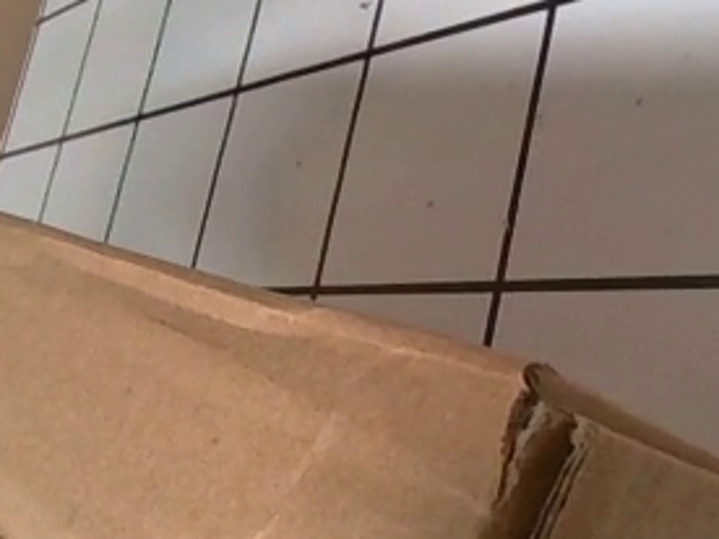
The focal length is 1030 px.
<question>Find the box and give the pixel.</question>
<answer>column 196, row 456</answer>
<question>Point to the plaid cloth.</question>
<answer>Not visible.</answer>
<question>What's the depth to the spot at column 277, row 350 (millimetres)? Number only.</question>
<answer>125</answer>
